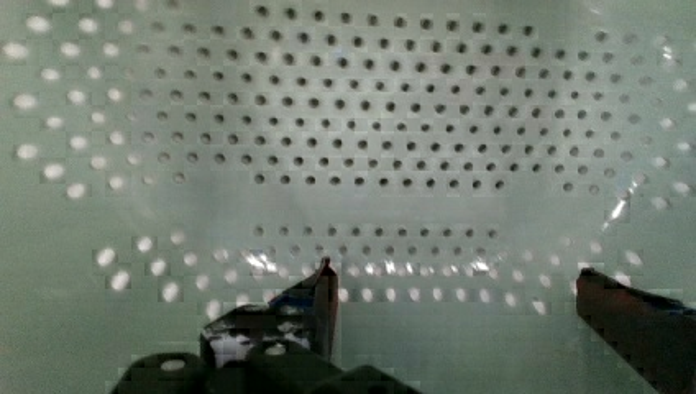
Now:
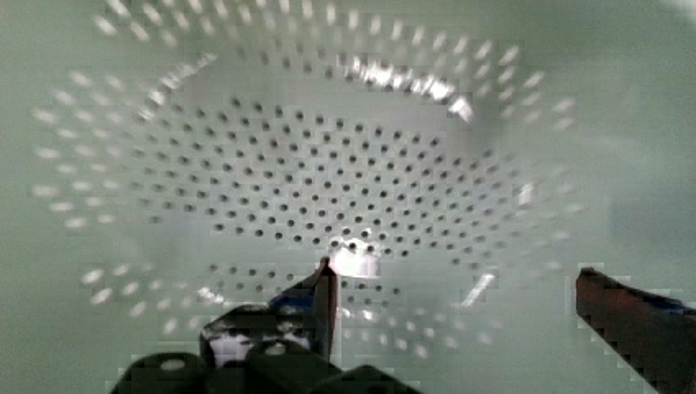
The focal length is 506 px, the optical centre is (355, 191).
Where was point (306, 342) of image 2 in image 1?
on the gripper
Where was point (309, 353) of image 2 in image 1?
on the gripper
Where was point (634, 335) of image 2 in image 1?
on the gripper
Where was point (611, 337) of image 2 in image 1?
on the gripper
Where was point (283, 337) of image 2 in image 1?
on the gripper
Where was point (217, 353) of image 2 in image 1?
on the gripper
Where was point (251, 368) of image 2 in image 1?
on the gripper
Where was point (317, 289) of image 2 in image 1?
on the gripper
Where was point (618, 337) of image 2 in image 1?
on the gripper
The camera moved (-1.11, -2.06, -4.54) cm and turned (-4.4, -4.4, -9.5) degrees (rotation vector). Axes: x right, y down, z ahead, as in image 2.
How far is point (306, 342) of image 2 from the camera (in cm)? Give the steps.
Same point in image 1: it moves with the camera, so can't triangulate
Depth by eye ≈ 11.1 cm
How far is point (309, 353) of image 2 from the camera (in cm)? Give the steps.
Same point in image 1: it moves with the camera, so can't triangulate
Depth by eye ≈ 10.2 cm
